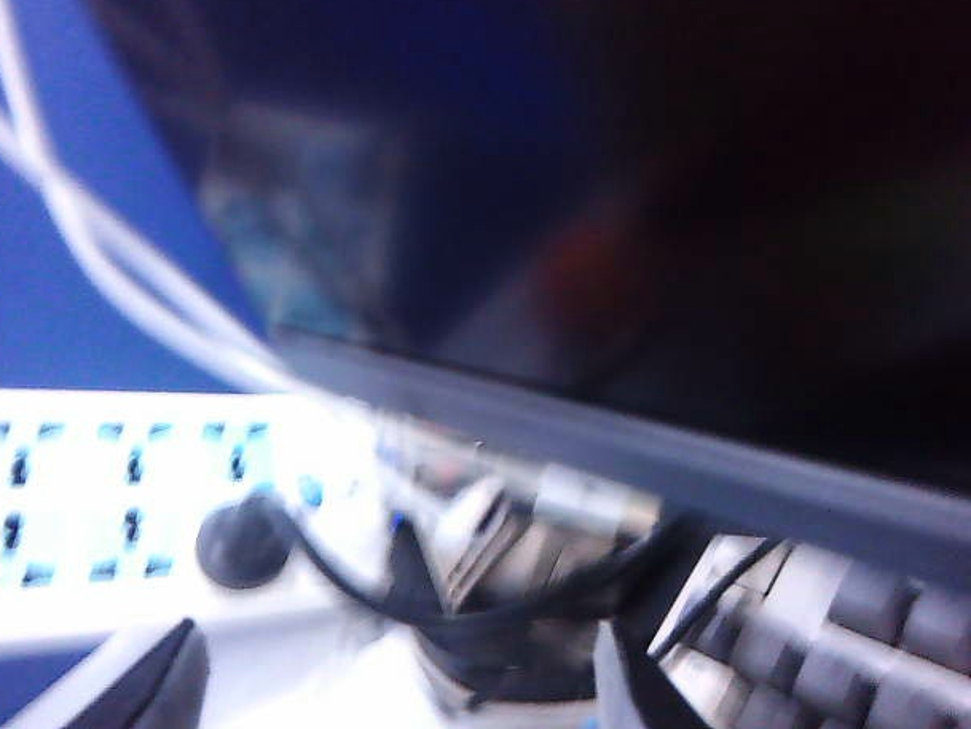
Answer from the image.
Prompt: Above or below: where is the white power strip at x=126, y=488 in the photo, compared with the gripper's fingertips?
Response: above

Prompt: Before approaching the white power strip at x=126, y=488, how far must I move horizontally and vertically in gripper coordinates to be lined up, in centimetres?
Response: 14.4 centimeters left / 13.8 centimeters down

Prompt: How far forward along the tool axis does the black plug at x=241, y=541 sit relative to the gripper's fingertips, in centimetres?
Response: 15.1 centimeters

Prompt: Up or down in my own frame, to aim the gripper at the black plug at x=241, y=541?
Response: down

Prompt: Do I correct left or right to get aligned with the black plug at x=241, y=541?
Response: left

